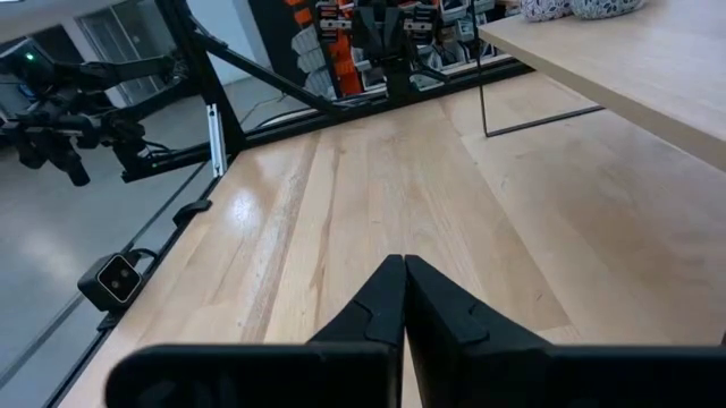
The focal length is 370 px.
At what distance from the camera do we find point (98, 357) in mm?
380

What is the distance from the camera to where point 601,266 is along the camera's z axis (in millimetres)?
302

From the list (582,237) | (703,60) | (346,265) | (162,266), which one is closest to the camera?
(703,60)

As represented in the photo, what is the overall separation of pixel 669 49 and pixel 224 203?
576 millimetres

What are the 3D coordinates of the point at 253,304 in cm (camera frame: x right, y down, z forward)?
(-11.8, 10.3, 38.5)

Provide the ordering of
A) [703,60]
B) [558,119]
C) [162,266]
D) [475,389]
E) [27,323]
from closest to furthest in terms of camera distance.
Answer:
[475,389]
[703,60]
[162,266]
[558,119]
[27,323]

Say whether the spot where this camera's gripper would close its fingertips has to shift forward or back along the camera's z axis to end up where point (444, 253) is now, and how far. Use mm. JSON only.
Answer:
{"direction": "forward", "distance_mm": 260}

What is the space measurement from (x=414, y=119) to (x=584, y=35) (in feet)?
1.14

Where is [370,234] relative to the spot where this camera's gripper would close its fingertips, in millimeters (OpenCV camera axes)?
(-5, 13, 322)

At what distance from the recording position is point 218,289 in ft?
1.38

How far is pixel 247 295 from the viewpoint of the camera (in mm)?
399

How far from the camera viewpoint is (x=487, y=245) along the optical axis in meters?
0.36

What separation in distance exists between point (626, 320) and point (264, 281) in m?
0.34

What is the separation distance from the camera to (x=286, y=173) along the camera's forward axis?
24.81 inches

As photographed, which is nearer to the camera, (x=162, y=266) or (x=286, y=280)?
(x=286, y=280)

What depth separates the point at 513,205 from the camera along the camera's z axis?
0.40 meters

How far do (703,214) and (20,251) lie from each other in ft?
9.99

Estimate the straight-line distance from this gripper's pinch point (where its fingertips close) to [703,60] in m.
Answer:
0.28

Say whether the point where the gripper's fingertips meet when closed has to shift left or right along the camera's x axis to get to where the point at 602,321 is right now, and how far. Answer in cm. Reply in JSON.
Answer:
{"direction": "right", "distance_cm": 16.1}

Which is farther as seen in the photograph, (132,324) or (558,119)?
(558,119)

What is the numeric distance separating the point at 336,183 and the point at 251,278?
0.20 m

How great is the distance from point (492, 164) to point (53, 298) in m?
2.06

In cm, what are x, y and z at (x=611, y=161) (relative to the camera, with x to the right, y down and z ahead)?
(28.5, -5.3, 41.9)

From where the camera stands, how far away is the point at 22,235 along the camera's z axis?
2396 millimetres

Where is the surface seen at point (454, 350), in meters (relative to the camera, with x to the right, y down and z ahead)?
(0.015, 0.024, 0.060)

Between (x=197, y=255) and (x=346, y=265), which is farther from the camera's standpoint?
(x=197, y=255)

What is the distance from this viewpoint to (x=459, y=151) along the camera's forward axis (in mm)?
536
